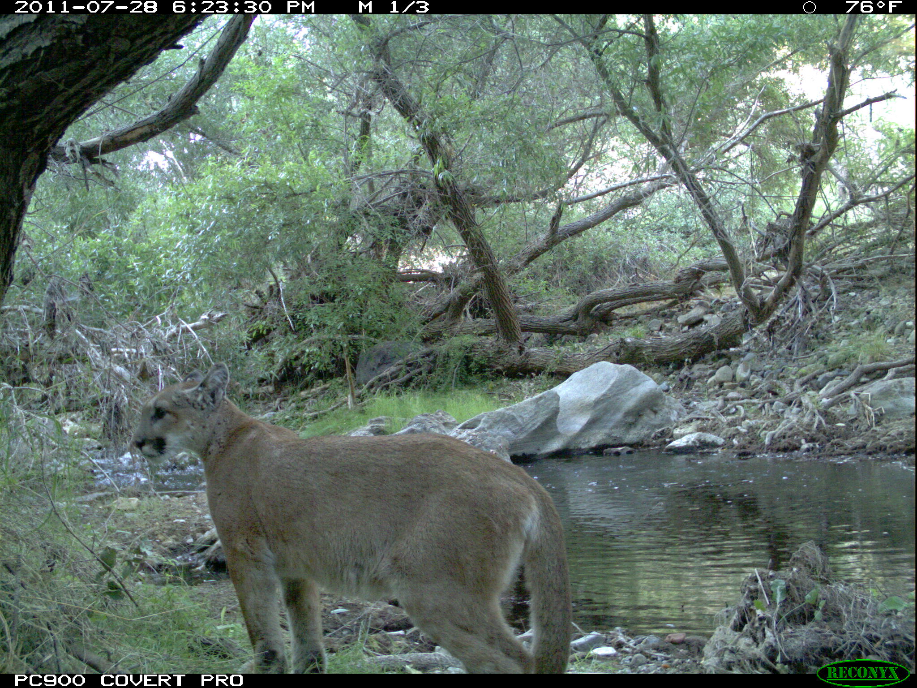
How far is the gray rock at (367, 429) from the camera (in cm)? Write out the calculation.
Edges: (347, 433), (387, 428)
Actual span ≈ 29.6 cm
Span in the image = √((387 - 347)² + (433 - 428)²) = 40 px
Focal length ≈ 710 px
Distance from the camera = focal length · actual span / span in the image = 710 · 29.6 / 40 = 525.4 cm
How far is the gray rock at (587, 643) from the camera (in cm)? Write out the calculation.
Edges: (571, 649), (604, 636)
Actual span ≈ 18.5 cm
Span in the image = √((604 - 571)² + (649 - 636)²) = 35 px
Distance from the camera = focal length · actual span / span in the image = 710 · 18.5 / 35 = 375.3 cm
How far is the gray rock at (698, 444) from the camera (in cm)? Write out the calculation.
Edges: (664, 451), (723, 439)
Actual span ≈ 36.2 cm
Span in the image = √((723 - 664)² + (451 - 439)²) = 60 px
Distance from the camera = focal length · actual span / span in the image = 710 · 36.2 / 60 = 428.4 cm
